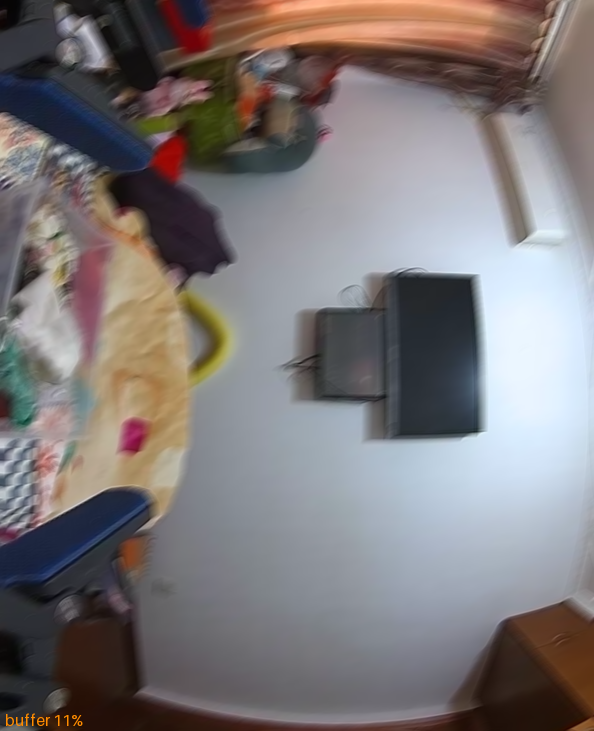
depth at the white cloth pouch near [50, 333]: 0.3 meters
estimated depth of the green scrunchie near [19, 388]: 0.3 meters
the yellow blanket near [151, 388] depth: 0.9 meters
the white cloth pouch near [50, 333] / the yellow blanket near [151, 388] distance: 0.6 meters
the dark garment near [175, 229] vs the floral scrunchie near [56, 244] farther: The dark garment
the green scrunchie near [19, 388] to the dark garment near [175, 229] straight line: 0.8 meters
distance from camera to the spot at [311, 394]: 1.7 meters
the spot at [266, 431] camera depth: 1.7 meters
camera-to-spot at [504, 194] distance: 1.8 meters
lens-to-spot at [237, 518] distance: 1.7 meters
